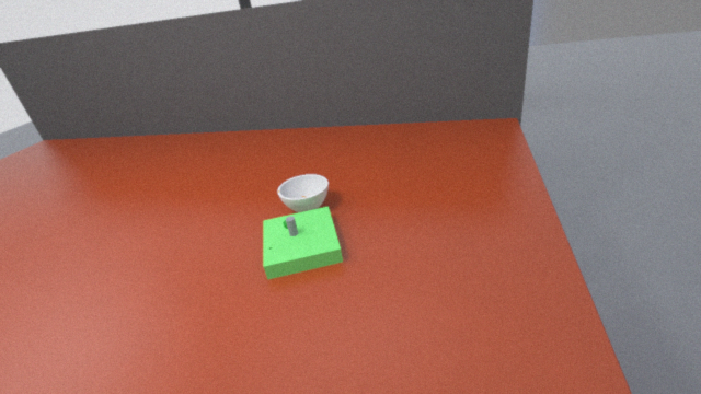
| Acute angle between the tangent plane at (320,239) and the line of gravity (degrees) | 90 |
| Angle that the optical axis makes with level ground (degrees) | 30 |
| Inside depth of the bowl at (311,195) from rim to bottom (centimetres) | 3.7 |
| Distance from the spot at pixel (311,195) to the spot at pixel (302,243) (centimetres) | 15.9 |
